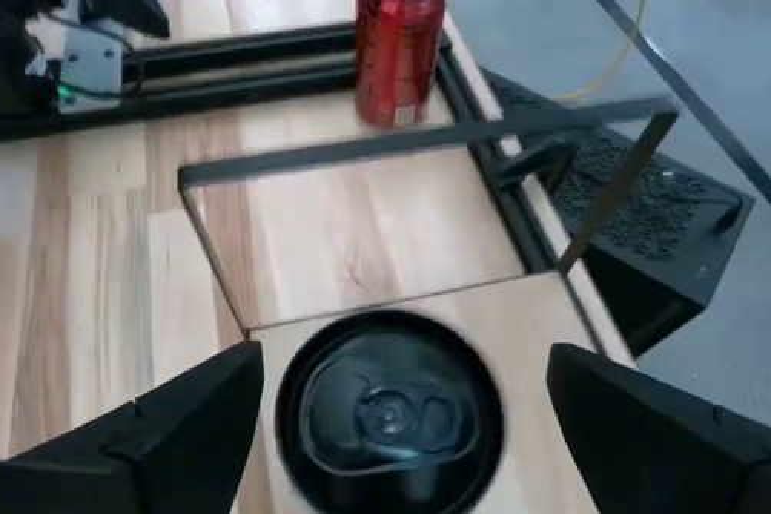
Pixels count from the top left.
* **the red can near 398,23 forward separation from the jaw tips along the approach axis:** 29.4 cm
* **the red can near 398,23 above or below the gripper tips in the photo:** above
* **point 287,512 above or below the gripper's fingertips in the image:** below
